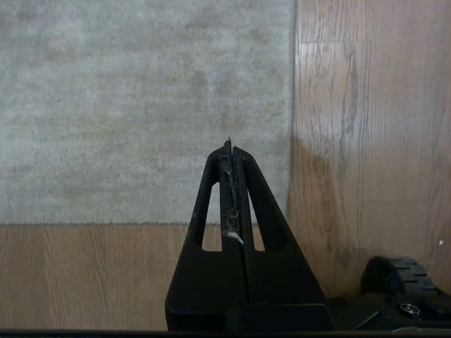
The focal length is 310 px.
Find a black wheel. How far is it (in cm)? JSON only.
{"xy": [394, 276], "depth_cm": 50.8}
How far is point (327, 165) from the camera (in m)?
0.581
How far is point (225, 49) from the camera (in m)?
0.548
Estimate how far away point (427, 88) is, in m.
0.555
